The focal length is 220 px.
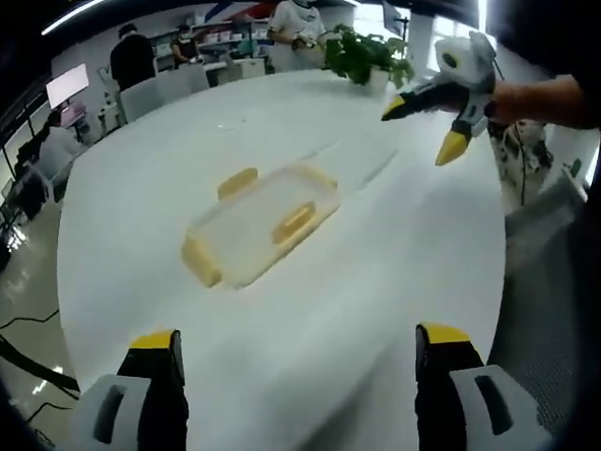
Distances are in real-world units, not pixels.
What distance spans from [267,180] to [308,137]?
0.16 m

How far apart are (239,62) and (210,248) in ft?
10.72

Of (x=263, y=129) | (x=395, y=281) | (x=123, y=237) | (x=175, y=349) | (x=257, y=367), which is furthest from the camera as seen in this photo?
(x=263, y=129)

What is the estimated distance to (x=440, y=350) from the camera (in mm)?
66

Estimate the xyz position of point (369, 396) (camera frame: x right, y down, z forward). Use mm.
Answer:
(55, 137, 126)

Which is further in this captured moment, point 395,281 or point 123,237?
point 123,237

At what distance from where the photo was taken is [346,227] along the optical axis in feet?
0.80

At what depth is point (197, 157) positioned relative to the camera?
13.84 inches

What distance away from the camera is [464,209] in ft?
0.90

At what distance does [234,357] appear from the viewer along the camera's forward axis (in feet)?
0.49

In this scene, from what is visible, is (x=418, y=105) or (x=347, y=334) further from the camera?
(x=418, y=105)

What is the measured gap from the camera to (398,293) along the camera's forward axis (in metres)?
0.19

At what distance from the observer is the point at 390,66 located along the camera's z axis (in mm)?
610

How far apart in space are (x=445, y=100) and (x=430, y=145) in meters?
0.23

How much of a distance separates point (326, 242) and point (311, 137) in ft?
0.82

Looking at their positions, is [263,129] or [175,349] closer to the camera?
[175,349]

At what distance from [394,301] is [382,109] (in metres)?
0.61

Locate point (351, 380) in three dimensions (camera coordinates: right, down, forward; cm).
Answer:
(4.2, 12.4, 13.7)

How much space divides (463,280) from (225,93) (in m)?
0.92

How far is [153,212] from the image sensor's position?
0.845ft

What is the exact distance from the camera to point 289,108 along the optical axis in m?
0.53

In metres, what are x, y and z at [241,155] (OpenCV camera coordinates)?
(-0.102, -0.120, 0.348)

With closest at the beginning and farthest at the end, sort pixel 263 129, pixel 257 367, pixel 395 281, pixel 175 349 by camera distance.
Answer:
pixel 175 349
pixel 257 367
pixel 395 281
pixel 263 129
